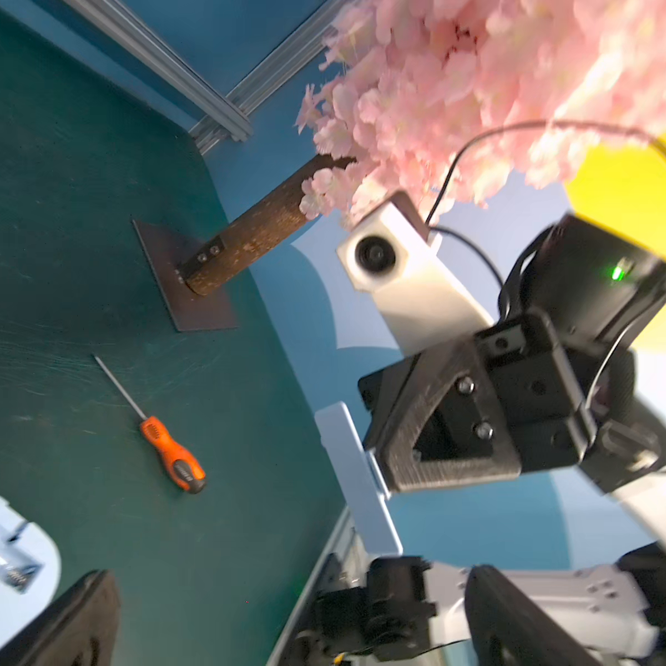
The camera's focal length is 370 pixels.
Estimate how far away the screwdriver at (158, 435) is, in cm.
32.5
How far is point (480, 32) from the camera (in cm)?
25.8
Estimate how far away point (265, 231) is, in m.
0.441
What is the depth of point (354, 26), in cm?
31.5
